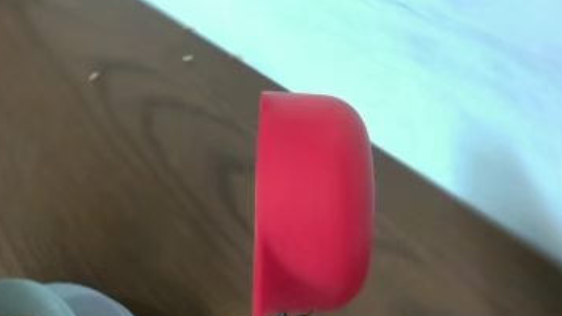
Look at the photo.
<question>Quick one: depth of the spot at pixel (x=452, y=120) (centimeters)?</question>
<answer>36.8 centimeters</answer>
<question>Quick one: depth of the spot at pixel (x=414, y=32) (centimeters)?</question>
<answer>34.8 centimeters</answer>
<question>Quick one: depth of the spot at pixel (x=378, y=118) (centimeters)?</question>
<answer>42.6 centimeters</answer>
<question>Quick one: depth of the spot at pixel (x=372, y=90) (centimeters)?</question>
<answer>41.2 centimeters</answer>
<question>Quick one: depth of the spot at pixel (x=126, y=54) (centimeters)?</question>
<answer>55.1 centimeters</answer>
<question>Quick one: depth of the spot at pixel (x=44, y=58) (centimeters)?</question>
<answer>55.6 centimeters</answer>
